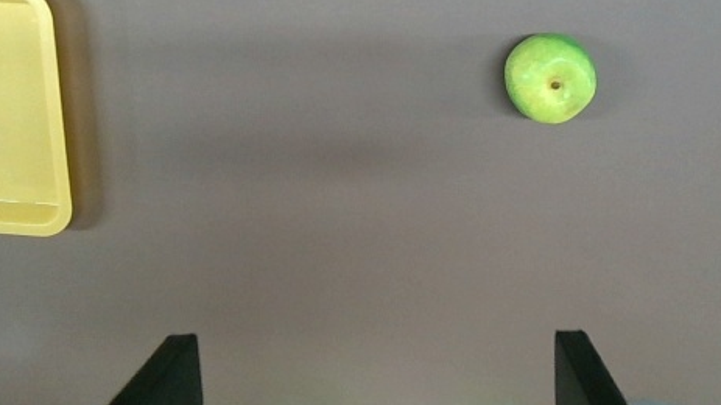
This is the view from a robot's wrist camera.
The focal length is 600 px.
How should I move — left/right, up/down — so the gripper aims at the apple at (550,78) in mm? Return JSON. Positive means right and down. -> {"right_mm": 130, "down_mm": -57}
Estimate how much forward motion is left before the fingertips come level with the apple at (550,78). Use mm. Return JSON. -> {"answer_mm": 370}
